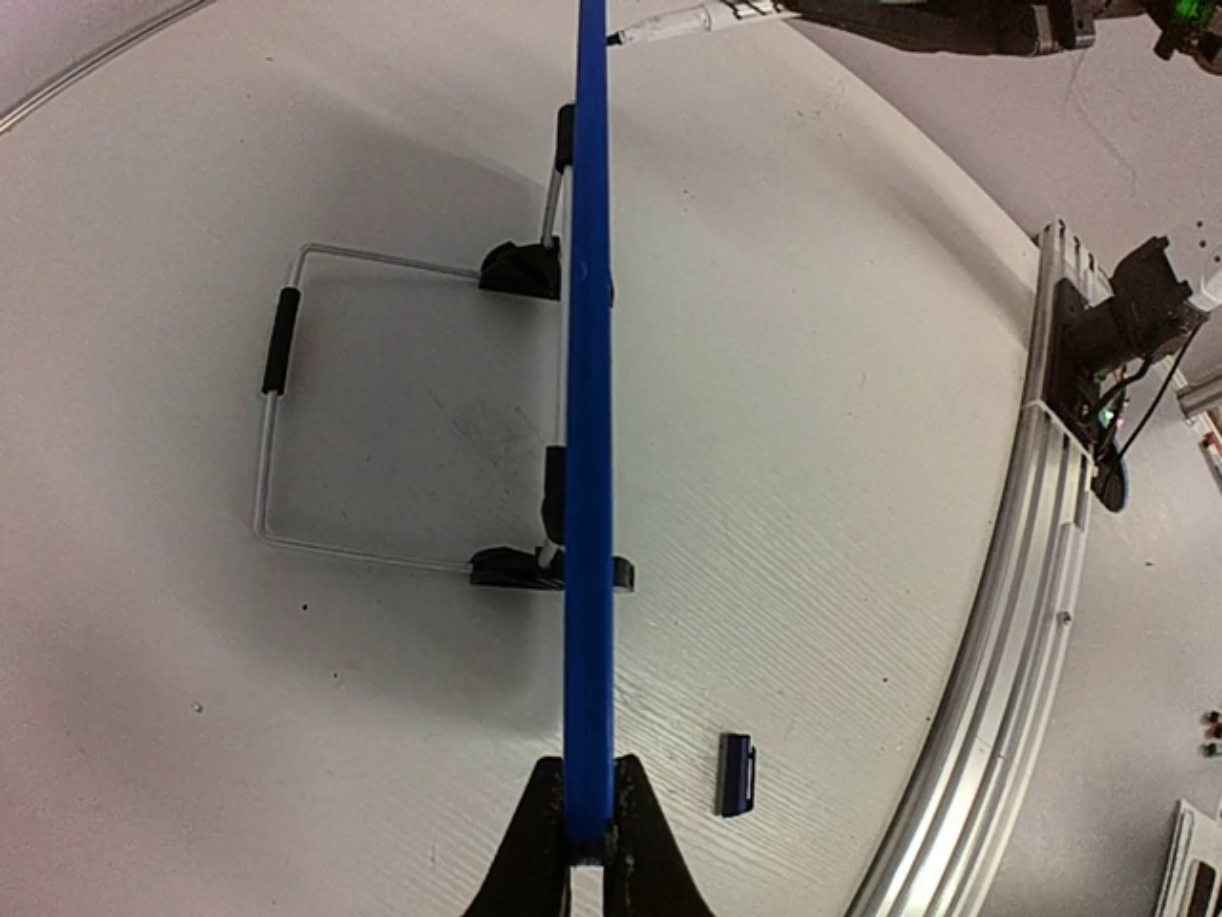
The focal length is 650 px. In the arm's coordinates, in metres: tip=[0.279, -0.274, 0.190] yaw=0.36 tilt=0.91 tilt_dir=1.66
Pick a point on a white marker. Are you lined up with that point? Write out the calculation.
White marker: at (652, 27)
Going straight down, the gripper lands at: (456, 736)
Offset right in the picture ≈ 0.016 m
Offset up in the picture ≈ 0.196 m
Picture right, in the arm's axes = (cos(yaw), sin(yaw)) = (cos(0.36), sin(0.36)) = (0.936, 0.352)
Picture up, in the arm's axes = (-sin(yaw), cos(yaw)) = (-0.352, 0.936)
Move = offset right × picture right + offset up × picture up = 0.016 × (0.936, 0.352) + 0.196 × (-0.352, 0.936) = (-0.054, 0.189) m
Goal = tip + move = (0.279, -0.274) + (-0.054, 0.189) = (0.225, -0.085) m
Length of the move = √((-0.054)² + 0.189²) = 0.197 m
Lined up (within 0.02 m)? 0.197 ≥ 0.02, so no
